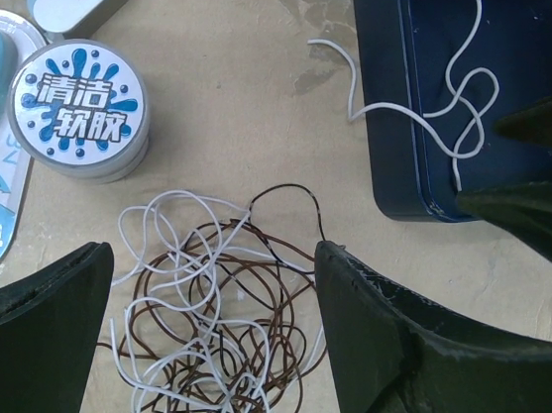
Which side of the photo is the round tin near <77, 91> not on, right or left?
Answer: right
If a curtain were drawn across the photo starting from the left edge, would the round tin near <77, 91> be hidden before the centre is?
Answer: yes
